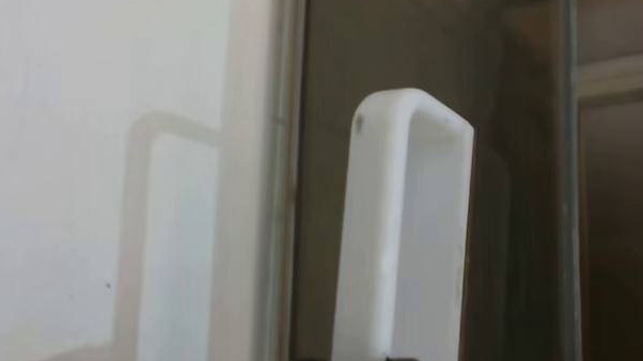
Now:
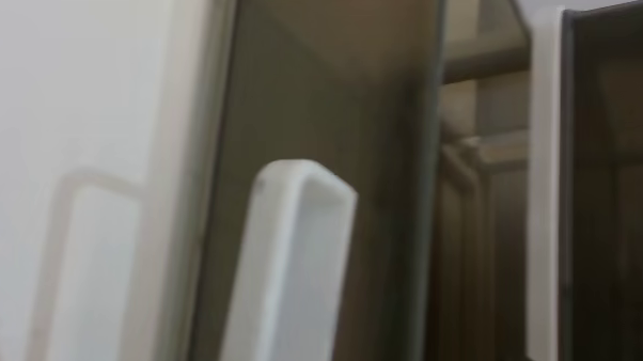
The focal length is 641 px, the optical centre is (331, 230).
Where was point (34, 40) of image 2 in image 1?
out of view
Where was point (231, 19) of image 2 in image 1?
out of view
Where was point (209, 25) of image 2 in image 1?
out of view
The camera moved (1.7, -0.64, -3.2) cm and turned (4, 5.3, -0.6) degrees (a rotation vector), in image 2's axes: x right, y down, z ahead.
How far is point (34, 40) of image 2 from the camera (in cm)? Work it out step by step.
In image 1: out of view, so can't triangulate
Depth ≈ 17.6 cm
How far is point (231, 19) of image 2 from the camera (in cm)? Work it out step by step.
In image 1: out of view, so can't triangulate
Depth ≈ 25.9 cm
